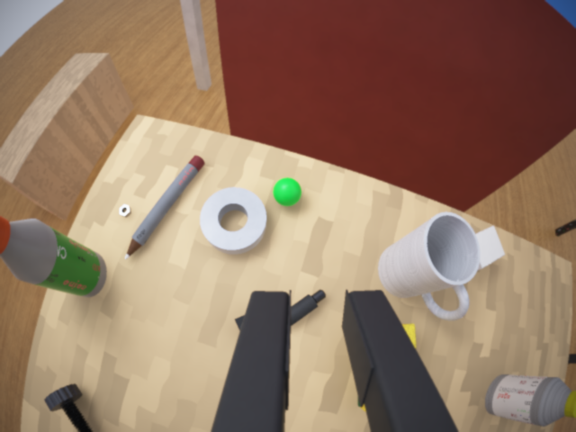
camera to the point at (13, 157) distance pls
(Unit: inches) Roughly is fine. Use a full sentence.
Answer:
The distance from the camera to the point at (13, 157) is 28 inches.
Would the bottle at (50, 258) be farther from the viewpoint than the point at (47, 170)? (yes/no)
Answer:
no
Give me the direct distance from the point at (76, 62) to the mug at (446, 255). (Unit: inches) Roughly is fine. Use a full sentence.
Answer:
As the crow flies, the point at (76, 62) to the mug at (446, 255) is 66 inches.
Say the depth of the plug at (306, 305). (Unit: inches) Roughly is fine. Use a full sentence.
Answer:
Seen from the camera, the plug at (306, 305) lies at a depth of 10 inches.
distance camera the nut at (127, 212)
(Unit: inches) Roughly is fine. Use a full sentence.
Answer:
The camera's distance to the nut at (127, 212) comes out to 11 inches.
